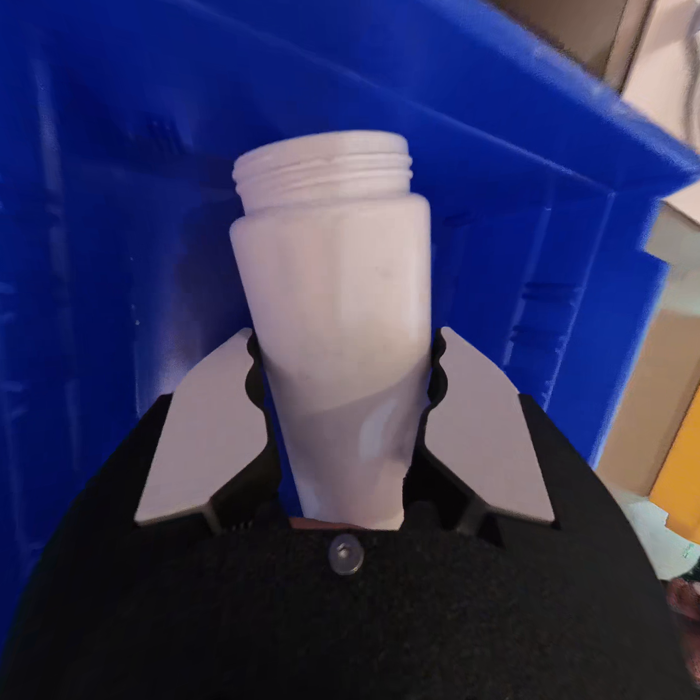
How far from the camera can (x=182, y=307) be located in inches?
5.68

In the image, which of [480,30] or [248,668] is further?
[480,30]

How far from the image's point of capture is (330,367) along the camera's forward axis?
0.308 feet

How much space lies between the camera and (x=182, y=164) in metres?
0.130

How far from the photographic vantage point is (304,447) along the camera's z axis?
119mm

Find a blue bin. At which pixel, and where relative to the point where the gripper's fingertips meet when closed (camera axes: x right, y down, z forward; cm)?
[151, 132], offset (-7.6, -7.5, -2.9)

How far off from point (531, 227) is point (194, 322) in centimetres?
18.0

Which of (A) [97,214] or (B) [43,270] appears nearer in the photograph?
(B) [43,270]

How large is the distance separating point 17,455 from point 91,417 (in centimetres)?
3.5

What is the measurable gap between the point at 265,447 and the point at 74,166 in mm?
102

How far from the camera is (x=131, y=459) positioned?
0.069m

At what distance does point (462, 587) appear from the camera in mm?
45

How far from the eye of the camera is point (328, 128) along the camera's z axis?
10.4 cm

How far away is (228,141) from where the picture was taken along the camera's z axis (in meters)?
0.118

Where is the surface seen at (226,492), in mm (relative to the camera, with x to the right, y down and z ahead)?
(-26, 30, 62)

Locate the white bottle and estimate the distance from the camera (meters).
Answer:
[333,288], 0.083 meters

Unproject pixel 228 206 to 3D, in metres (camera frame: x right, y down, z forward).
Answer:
(-0.058, -0.069, 0.141)

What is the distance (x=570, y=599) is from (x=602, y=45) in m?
0.315

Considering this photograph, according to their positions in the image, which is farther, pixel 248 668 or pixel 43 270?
pixel 43 270
